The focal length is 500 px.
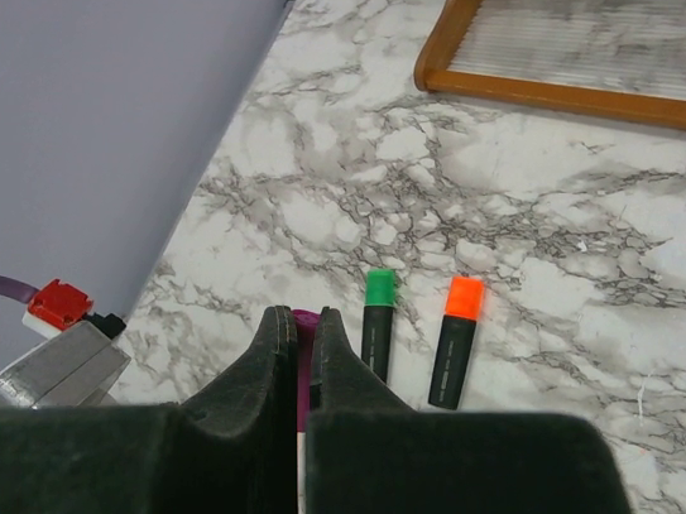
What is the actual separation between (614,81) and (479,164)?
0.423 ft

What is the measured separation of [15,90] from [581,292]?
57.1cm

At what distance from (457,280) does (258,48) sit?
0.50m

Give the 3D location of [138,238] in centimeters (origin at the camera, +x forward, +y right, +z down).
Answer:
(65.3, -27.4, -2.5)

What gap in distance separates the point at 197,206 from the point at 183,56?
0.20 meters

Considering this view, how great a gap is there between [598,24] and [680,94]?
0.10 metres

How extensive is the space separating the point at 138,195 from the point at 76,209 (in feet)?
0.26

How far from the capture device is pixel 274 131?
0.61 m

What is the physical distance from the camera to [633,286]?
36.6cm

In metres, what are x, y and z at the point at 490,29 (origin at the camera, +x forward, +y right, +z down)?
(0.507, 0.151, -0.232)

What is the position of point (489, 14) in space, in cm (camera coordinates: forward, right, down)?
(51.4, 15.2, -25.1)

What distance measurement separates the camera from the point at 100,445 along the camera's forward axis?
3.2 cm

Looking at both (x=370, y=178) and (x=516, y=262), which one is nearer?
(x=516, y=262)

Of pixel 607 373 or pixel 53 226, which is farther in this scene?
pixel 53 226

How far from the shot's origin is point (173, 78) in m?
0.63

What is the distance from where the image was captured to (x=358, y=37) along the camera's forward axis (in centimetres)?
59.7

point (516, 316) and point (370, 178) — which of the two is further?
point (370, 178)

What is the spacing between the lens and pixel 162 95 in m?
0.63

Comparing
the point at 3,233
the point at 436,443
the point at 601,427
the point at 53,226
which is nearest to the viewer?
the point at 436,443

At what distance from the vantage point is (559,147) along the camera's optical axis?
429 mm

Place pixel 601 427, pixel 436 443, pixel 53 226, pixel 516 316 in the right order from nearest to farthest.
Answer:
pixel 436 443 → pixel 601 427 → pixel 516 316 → pixel 53 226

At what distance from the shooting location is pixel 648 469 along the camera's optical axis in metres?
0.33

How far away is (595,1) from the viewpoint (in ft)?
1.51
